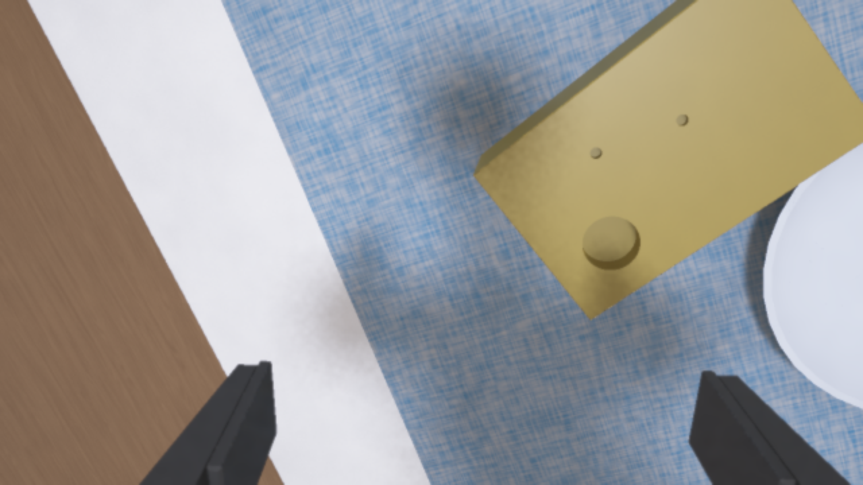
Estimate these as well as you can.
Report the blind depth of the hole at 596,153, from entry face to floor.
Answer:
approximately 0.4 cm
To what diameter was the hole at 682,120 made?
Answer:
approximately 0.4 cm
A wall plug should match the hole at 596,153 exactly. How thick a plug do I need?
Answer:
approximately 0.4 cm
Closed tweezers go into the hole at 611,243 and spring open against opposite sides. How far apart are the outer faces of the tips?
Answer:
approximately 2.1 cm
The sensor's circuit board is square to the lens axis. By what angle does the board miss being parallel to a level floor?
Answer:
approximately 19°
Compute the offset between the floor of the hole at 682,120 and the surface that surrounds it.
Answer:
approximately 0.4 cm
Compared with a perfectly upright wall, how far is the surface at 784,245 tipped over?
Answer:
approximately 43°
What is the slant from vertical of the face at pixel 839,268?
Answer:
approximately 90°
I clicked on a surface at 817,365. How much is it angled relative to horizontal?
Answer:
approximately 50°
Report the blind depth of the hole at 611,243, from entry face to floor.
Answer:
approximately 1.0 cm
